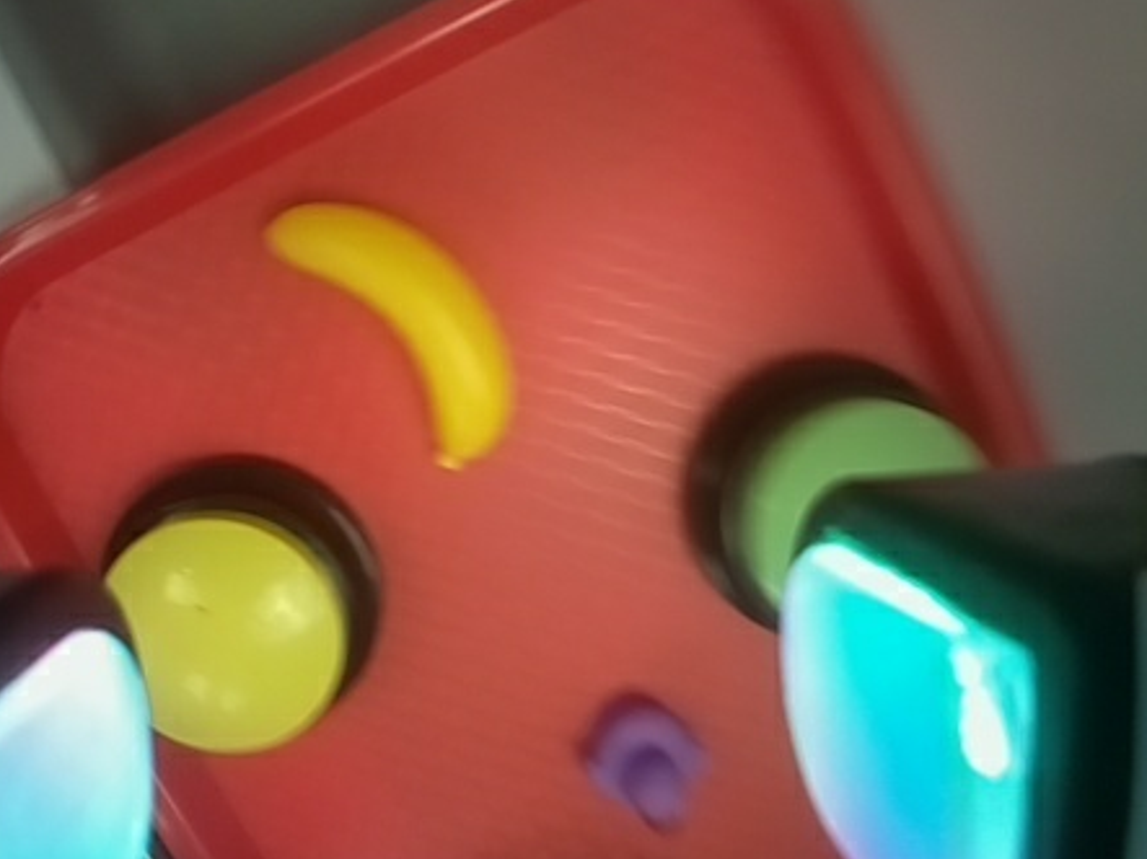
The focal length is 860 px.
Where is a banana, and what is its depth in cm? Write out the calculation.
Location: (410, 322)
Edge pixels: (322, 201), (504, 434)
Size in the image = √((504 - 322)² + (434 - 201)²) = 296 px
True size ≈ 8.6 cm
Distance from the camera = focal length × true size / size in the image = 860 × 8.6 / 296 = 25.0 cm
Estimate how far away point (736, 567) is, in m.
0.251
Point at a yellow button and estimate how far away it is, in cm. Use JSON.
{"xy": [231, 632], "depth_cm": 23.1}
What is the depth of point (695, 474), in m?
0.267
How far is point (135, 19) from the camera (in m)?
0.253
